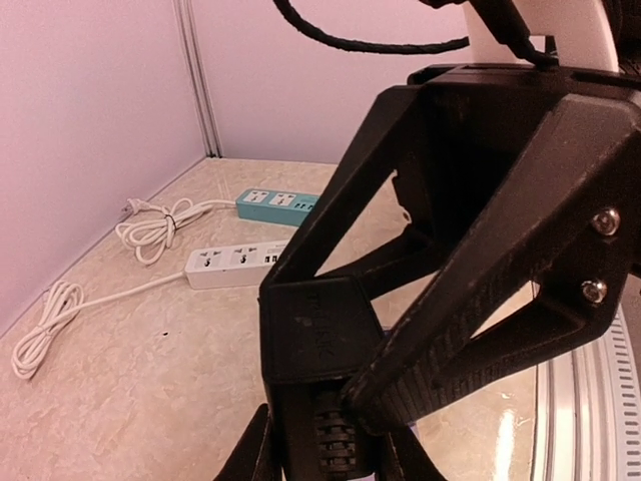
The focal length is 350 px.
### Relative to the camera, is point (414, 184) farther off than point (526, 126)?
yep

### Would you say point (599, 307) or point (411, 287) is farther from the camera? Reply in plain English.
Of point (599, 307) and point (411, 287), the one farther from the camera is point (411, 287).

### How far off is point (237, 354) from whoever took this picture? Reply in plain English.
Point (237, 354) is at a depth of 0.362 meters.

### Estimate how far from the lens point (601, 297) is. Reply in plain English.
Along the camera's viewing axis, point (601, 297) is 0.066 meters out.

